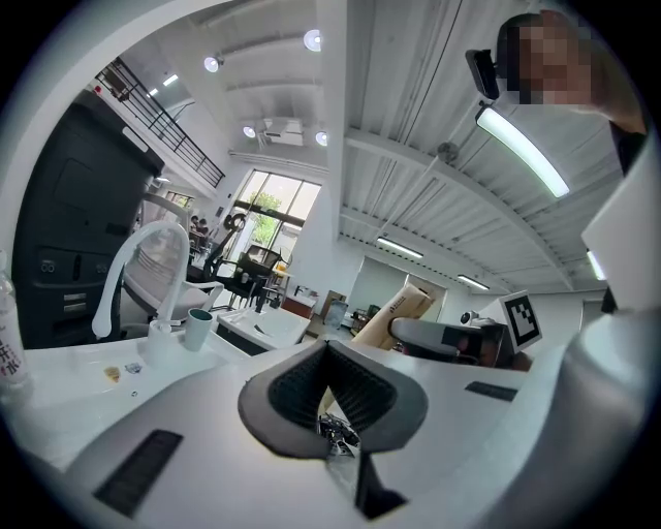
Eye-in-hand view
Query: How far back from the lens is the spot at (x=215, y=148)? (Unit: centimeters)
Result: 399.3 centimeters
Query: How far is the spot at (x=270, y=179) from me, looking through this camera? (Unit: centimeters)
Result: 515.2 centimeters
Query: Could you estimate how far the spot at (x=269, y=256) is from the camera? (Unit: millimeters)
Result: 1948 millimeters
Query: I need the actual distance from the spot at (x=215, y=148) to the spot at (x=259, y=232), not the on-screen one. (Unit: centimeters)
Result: 356.7 centimeters
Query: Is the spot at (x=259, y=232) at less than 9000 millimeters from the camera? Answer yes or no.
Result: yes
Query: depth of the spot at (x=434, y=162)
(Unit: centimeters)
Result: 122.3 centimeters
